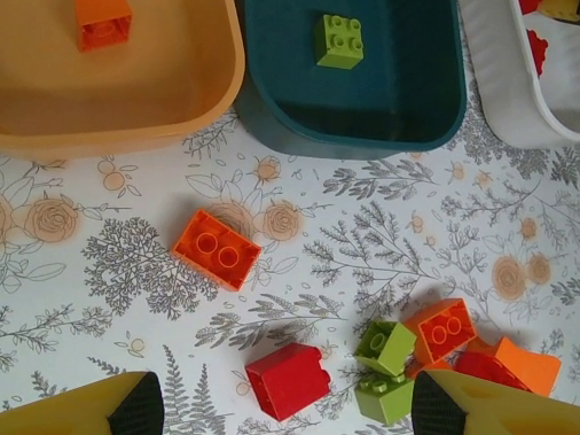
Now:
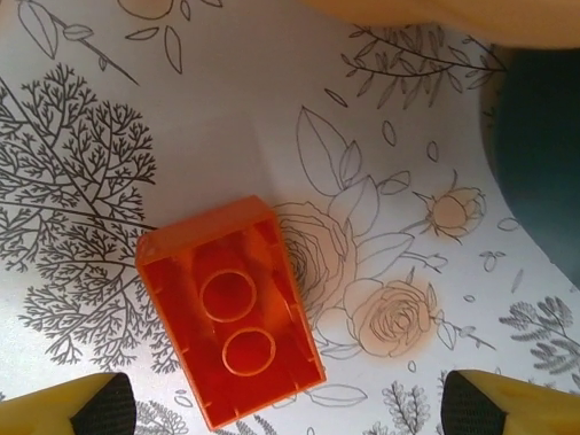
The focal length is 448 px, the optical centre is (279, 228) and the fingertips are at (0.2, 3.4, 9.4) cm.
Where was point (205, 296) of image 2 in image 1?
[199, 246]
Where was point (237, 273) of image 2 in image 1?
[205, 236]
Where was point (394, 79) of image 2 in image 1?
[207, 145]
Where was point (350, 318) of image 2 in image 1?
[263, 232]
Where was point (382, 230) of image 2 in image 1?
[247, 194]
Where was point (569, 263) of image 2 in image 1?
[330, 153]
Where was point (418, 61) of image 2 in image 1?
[210, 134]
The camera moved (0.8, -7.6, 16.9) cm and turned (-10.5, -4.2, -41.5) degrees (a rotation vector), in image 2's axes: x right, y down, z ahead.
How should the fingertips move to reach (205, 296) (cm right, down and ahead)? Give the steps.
In image 1: (199, 246)
Lens distortion: small
With the camera's turn undone = (199, 246) rotated by (10.5, 4.2, 41.5) degrees = (266, 124)
Shift in y = 124 - 296 = -172 px
Pixels from centre = 124 - 228 = -104 px
Depth = (focal length * move down - pixels from centre * move ahead) / shift = (448 * (-7.6) - (-104) * 16.9) / (-172) = (-3404.8 - (-1757.6)) / (-172) = -1647.2 / (-172) = 9.6 cm
Right of the camera = (x - centre x) * depth / focal length = (205 - 279) * 9.6 / 448 = -1.6 cm
Down from the camera = (y - centre y) * depth / focal length = (296 - 228) * 9.6 / 448 = 1.5 cm
Offset = (right, down, depth) - fingertips = (-1.6, 1.5, 9.6) - (0.2, 3.4, 9.4) = (-1.8, -1.9, 0.2) cm
If I closed now, would that point be between the fingertips? maybe
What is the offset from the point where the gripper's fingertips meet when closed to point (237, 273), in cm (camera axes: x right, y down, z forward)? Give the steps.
In image 1: (205, 236)
Lens distortion: small
With the camera's turn undone = (205, 236) rotated by (10.5, 4.2, 41.5) degrees = (277, 120)
Shift in y = 120 - 273 = -153 px
Pixels from centre = 120 - 228 = -108 px
Depth = (focal length * move down - pixels from centre * move ahead) / shift = (448 * (-7.6) - (-108) * 16.9) / (-153) = (-3404.8 - (-1825.2)) / (-153) = -1579.6 / (-153) = 10.3 cm
Right of the camera = (x - centre x) * depth / focal length = (237 - 279) * 10.3 / 448 = -1.0 cm
Down from the camera = (y - centre y) * depth / focal length = (273 - 228) * 10.3 / 448 = 1.0 cm
Offset = (right, down, depth) - fingertips = (-1.0, 1.0, 10.3) - (0.2, 3.4, 9.4) = (-1.2, -2.4, 0.9) cm
If I closed now, would that point be between the fingertips? no
